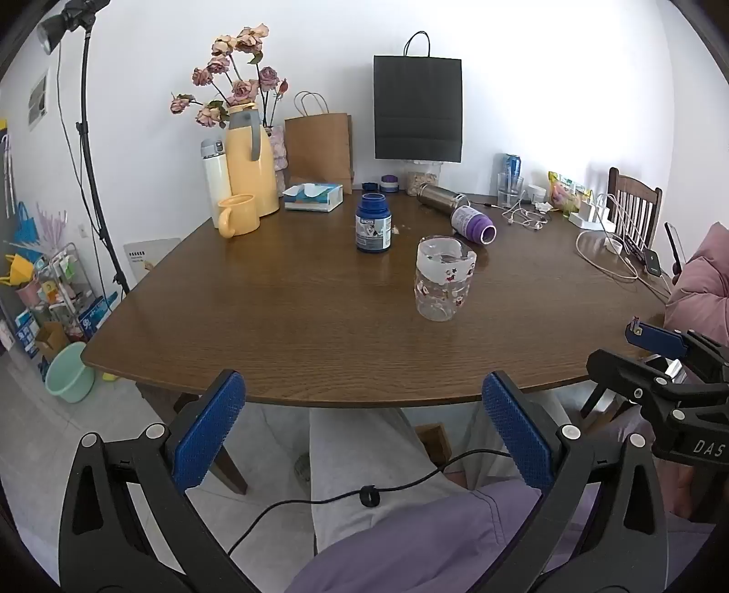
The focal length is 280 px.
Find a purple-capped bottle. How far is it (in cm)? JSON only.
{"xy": [474, 224], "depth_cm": 50.6}
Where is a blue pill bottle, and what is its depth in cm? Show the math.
Location: (374, 224)
Edges: (373, 193), (373, 252)
Apparent size = 252 - 193 = 59 px
Physical size ≈ 10.4 cm
Distance = focal length * physical size / apparent size = 280 * 10.4 / 59 = 49.4 cm
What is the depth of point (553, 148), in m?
0.76
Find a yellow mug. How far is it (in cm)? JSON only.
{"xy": [237, 215], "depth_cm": 56.4}
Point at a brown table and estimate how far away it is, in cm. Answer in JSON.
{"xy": [283, 319], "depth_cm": 35.3}
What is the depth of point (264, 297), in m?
0.39
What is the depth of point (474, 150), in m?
0.81
